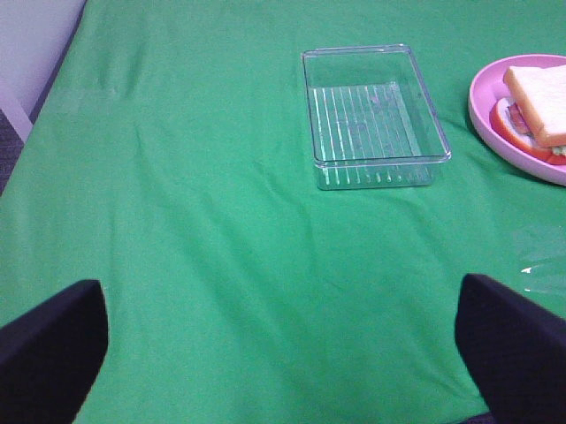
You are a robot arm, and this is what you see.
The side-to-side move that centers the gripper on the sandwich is 0.269 m right.
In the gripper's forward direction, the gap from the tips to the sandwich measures 0.360 m.
